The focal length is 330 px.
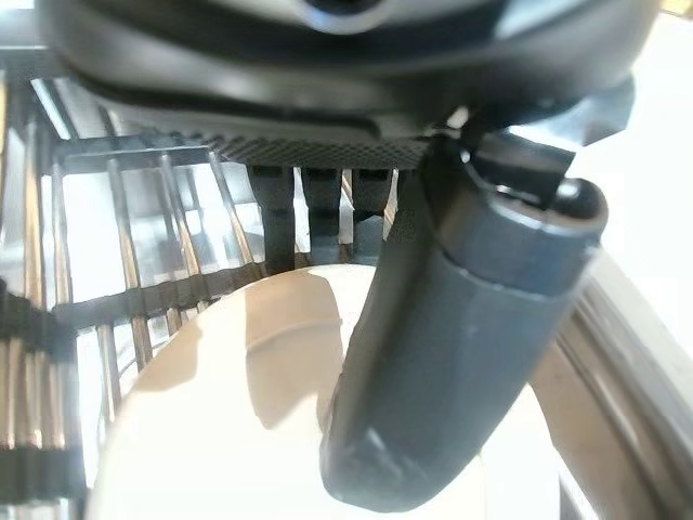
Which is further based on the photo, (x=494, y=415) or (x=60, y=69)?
(x=60, y=69)

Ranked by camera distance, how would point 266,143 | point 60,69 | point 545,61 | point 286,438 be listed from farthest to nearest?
1. point 60,69
2. point 286,438
3. point 266,143
4. point 545,61

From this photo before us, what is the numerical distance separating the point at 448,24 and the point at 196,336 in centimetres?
13.6

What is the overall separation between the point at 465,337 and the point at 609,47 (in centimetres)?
4.4

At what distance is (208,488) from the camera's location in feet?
0.37

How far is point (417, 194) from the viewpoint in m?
0.05

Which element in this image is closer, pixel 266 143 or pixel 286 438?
pixel 266 143

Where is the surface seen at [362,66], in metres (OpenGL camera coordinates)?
(0.000, 0.029, -0.044)

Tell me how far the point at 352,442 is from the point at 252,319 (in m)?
0.08

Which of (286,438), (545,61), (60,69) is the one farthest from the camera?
(60,69)

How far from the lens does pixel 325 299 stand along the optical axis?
0.15 metres

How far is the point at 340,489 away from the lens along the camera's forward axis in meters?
0.09

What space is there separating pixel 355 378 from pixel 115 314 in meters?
0.14

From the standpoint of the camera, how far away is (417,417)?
63 millimetres

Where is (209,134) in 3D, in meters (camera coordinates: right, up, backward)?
(-0.028, 0.027, -0.061)

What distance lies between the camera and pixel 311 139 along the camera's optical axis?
2.42 inches

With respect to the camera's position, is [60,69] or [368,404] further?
[60,69]

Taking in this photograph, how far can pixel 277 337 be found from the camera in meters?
0.14

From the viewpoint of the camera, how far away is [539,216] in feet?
0.14

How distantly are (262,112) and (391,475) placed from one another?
0.251ft

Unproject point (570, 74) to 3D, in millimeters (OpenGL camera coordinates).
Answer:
(29, 28, -45)

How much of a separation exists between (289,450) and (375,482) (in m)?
0.06

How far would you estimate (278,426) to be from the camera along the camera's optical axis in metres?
0.12
